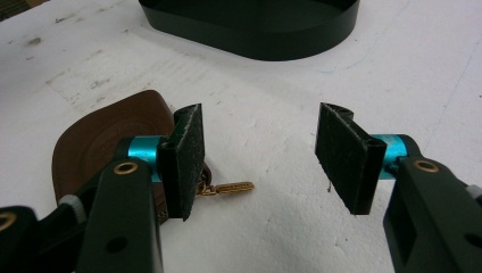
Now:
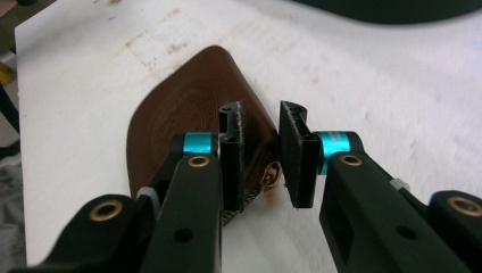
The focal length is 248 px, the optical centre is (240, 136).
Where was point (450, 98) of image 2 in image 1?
[308, 107]
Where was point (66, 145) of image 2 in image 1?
out of view
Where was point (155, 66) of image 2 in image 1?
[77, 100]
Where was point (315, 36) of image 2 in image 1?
[219, 69]
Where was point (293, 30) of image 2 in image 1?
[202, 65]
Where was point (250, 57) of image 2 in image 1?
[167, 87]
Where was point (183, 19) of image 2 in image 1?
[106, 59]
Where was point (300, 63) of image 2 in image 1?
[207, 89]
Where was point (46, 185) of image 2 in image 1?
out of view
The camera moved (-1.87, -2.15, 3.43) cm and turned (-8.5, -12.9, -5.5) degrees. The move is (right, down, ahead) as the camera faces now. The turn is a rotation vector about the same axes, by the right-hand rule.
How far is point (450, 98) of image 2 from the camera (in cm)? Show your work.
Match in image 1: (308, 107)
Lens distortion: small
With the camera's turn undone = (308, 107) rotated by (8.5, 12.9, 5.5) degrees = (381, 74)
Disparity in x = 381 - 450 = -69 px
Pixels from centre = 381 - 240 = 141 px
Depth = (focal length · move right - pixels from centre · move ahead) / disparity = (248 · (-1.87) - 141 · 3.43) / (-69) = (-463.76 - 483.63) / (-69) = -947.39 / (-69) = 13.7 cm
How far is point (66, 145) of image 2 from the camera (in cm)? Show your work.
Match in image 1: out of view, so can't triangulate
Estimated depth ≈ 21.5 cm
